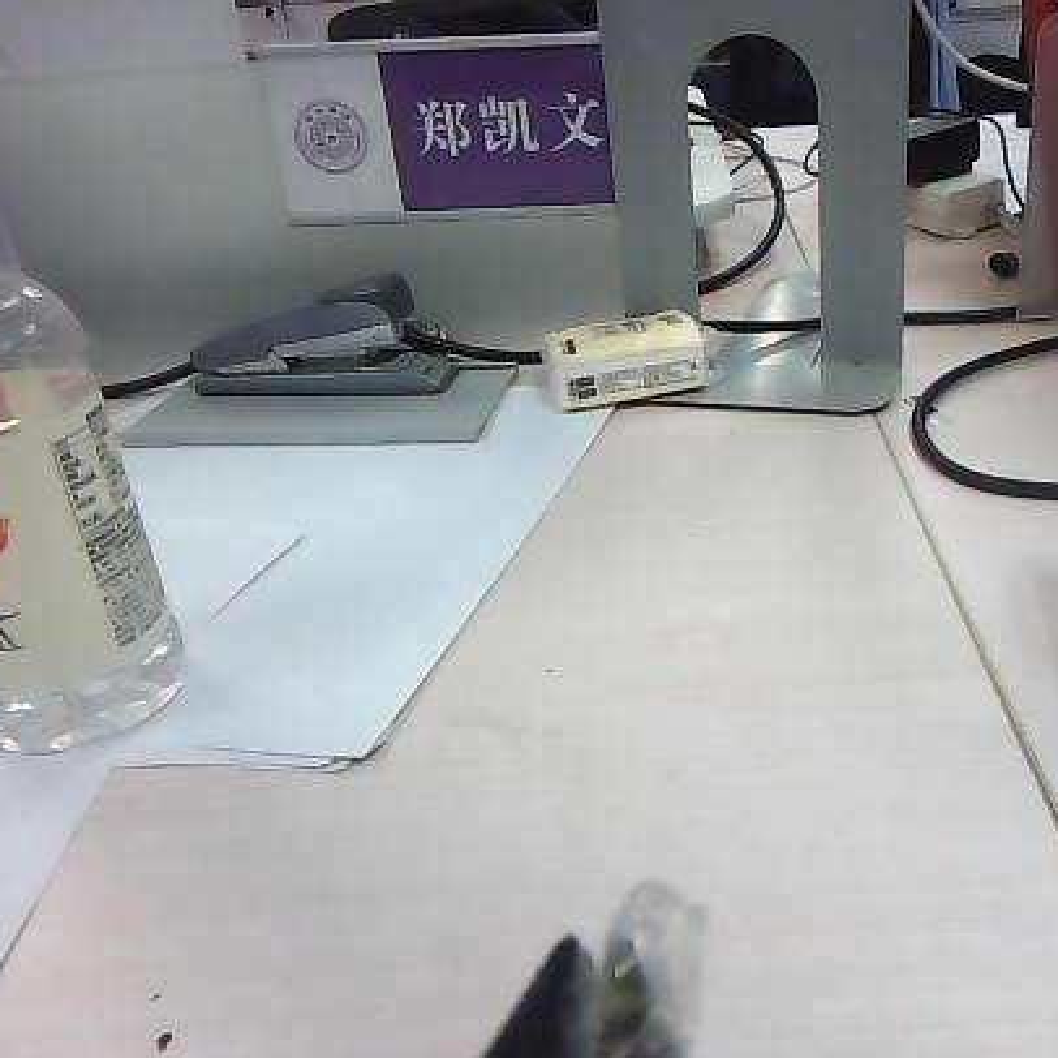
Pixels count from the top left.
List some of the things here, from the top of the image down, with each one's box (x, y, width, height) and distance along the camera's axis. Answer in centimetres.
gray stapler: [190, 274, 266, 122]; 61.9 cm
small yellow white box: [542, 310, 167, 99]; 59.1 cm
white paper sheet: [122, 388, 483, 376]; 48.6 cm

